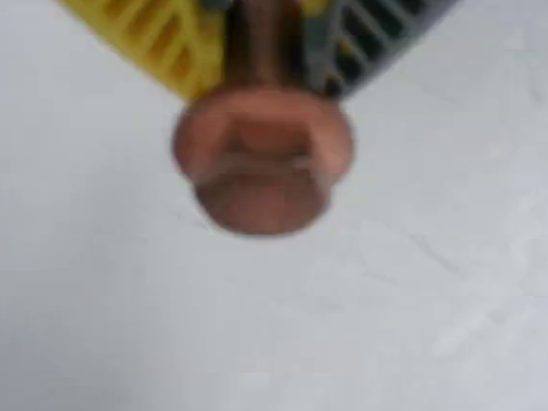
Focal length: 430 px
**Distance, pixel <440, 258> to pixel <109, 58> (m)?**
0.170

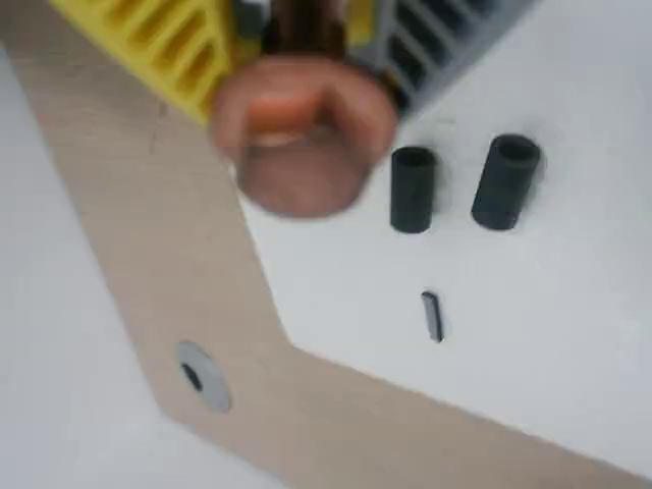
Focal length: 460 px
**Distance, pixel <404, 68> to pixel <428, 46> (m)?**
0.006

